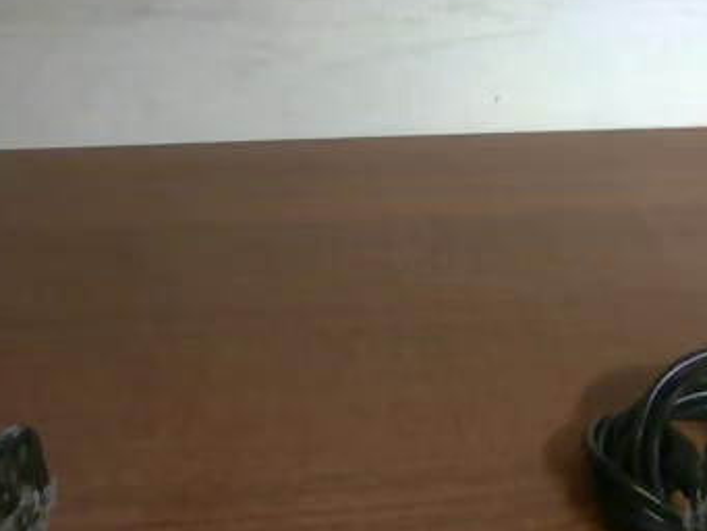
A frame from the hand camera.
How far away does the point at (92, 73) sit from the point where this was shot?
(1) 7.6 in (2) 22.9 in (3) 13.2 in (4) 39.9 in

2

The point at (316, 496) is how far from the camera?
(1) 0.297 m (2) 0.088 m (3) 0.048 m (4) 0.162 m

1

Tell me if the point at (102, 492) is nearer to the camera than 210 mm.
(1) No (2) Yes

1

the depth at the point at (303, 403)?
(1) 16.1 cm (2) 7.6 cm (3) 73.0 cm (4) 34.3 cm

4

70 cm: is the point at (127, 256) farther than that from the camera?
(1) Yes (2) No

2

